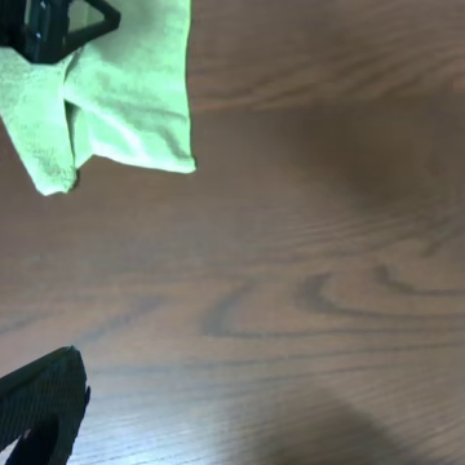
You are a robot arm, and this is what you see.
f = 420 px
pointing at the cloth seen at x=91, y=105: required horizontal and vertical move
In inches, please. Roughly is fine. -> 7 inches left, then 1 inch up
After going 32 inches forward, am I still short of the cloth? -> No
